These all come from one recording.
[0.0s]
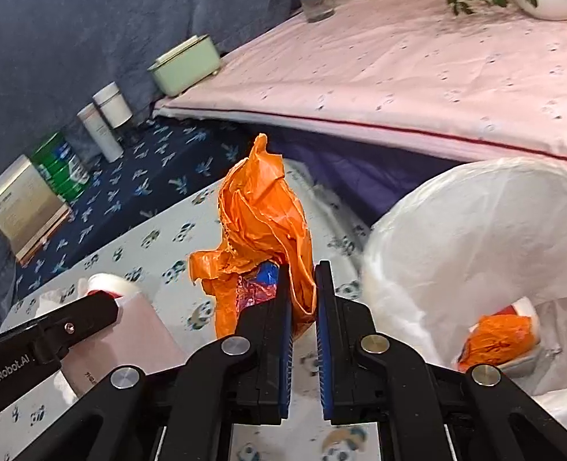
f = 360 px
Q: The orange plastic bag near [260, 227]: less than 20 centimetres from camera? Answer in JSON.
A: {"answer": true}
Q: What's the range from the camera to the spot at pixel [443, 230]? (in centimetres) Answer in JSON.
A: {"answer_cm": 35.2}
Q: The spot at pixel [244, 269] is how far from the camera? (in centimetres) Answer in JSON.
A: {"answer_cm": 13.1}
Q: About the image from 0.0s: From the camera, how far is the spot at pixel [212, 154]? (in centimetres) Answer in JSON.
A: {"answer_cm": 86.0}
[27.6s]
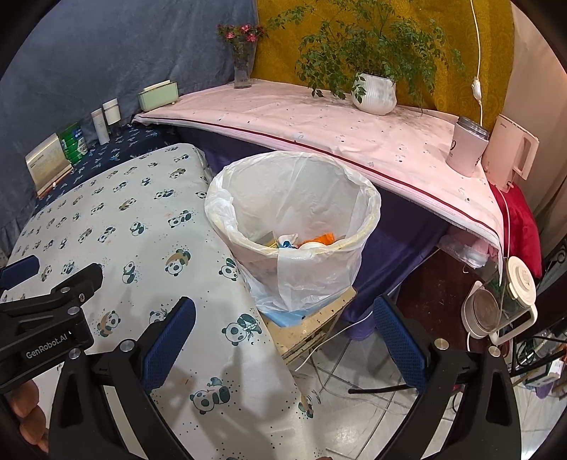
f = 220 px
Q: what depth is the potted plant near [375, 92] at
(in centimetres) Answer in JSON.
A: {"answer_cm": 53.5}
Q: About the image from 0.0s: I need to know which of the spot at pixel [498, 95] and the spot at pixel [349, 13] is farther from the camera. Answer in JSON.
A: {"answer": "spot at pixel [349, 13]"}
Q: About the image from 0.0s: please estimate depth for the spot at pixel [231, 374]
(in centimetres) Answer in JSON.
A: {"answer_cm": 7.2}
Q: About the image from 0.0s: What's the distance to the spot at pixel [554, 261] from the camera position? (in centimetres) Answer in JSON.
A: {"answer_cm": 32.1}
